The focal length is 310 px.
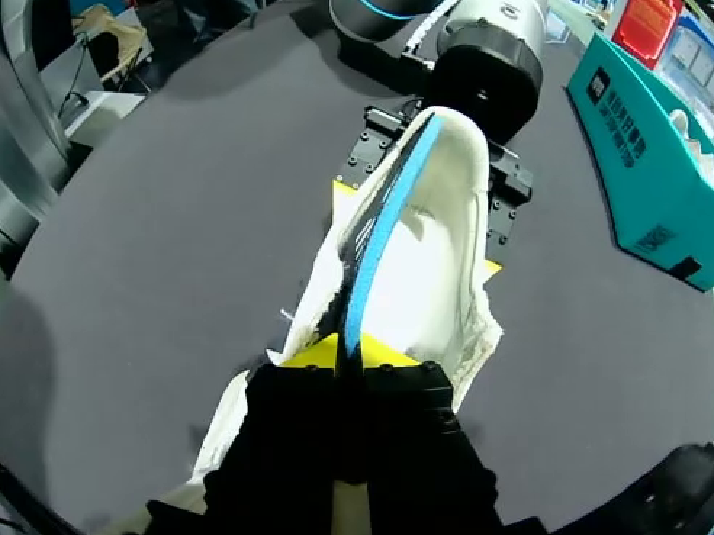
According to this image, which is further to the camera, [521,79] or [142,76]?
[142,76]

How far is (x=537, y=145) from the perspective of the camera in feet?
1.031

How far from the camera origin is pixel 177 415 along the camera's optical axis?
16.6 cm

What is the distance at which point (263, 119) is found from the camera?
0.920 ft

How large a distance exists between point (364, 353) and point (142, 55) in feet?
8.446

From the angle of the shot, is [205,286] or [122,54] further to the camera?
[122,54]

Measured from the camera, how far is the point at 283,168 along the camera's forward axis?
25.6 centimetres

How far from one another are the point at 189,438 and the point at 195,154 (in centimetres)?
24.8

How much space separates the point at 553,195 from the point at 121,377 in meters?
0.434

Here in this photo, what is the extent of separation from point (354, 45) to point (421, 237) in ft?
1.214

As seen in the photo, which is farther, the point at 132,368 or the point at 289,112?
the point at 289,112

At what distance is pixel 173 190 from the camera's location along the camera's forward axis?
235mm

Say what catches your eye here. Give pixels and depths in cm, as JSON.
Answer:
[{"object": "blue insole", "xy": [389, 213], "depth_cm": 11.1}]

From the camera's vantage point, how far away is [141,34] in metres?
1.052

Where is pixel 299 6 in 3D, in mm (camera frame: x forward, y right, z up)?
(439, -113, 512)

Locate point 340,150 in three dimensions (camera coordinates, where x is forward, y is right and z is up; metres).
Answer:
(0.272, -0.015, 0.109)

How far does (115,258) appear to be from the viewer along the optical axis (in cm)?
20.2

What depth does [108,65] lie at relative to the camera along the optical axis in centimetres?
103.1
